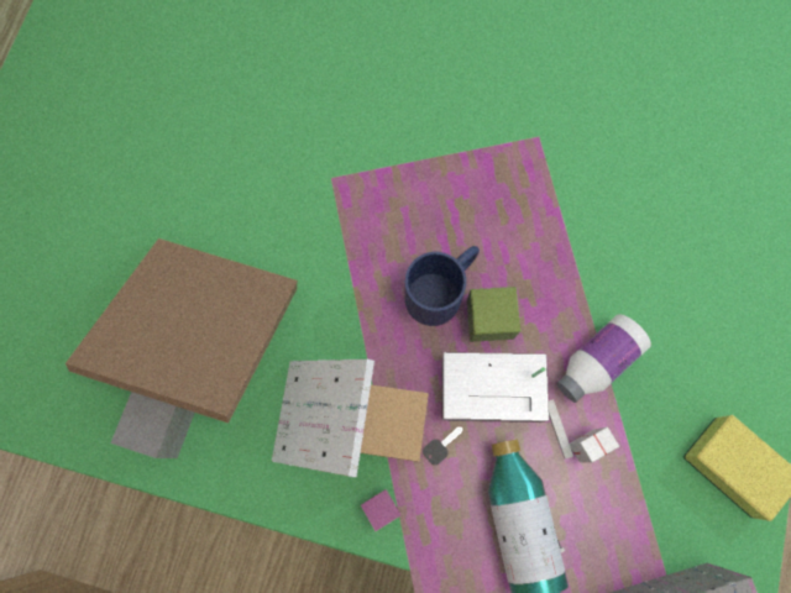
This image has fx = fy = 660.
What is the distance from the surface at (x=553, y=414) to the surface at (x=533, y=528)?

13.4 cm

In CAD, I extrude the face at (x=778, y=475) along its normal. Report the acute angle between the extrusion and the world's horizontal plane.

90°

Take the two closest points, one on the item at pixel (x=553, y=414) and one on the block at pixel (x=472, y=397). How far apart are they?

0.5 cm

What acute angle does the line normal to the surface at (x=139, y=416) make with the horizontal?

90°

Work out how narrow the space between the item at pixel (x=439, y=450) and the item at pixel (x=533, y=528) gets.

4.0 cm

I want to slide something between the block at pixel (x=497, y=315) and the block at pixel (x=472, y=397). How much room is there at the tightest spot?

2.0 cm

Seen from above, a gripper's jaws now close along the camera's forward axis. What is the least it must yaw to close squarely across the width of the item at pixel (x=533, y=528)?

79°

